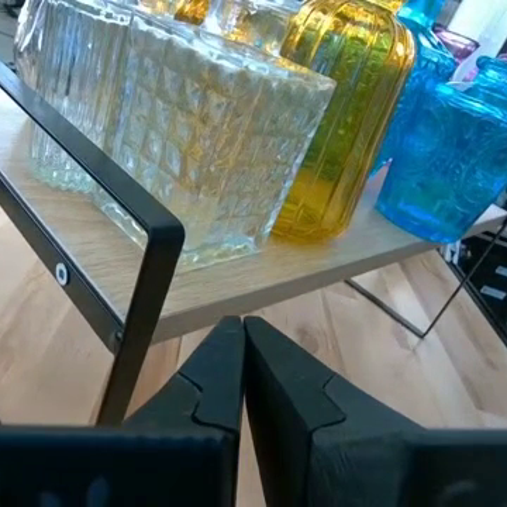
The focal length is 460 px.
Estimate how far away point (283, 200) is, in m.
0.17
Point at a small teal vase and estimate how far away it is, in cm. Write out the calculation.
Position in the image: (476, 134)
Opposite edges: (418, 106), (506, 184)
Apparent span = √((506 − 418)² + (184 − 106)²) = 118 px
Physical span ≈ 6.6 cm
Distance from the camera = focal length × physical span / apparent span = 460 × 6.6 / 118 = 25.7 cm
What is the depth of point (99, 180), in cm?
12.0
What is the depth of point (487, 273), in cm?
80.9
